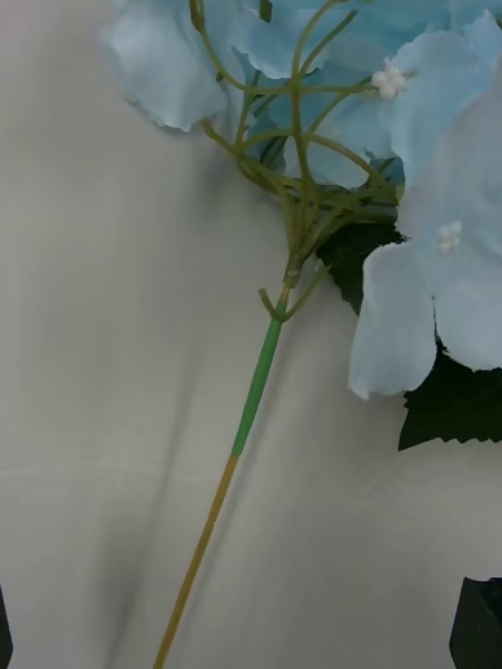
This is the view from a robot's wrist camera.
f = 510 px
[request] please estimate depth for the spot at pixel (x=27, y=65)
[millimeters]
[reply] 173 mm
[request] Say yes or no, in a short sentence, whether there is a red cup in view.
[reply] No, there is no red cup in view.
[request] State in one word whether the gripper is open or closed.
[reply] Open
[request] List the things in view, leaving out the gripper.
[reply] An artificial flower with light blue petals, dark green leaves and a thin stem is lying on a pale surface.
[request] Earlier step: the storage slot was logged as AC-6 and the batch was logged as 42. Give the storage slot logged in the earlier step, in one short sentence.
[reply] The storage slot was logged as AC-6.
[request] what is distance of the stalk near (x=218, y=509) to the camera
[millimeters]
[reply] 176 mm
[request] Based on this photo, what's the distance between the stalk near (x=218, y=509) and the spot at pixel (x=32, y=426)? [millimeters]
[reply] 69 mm
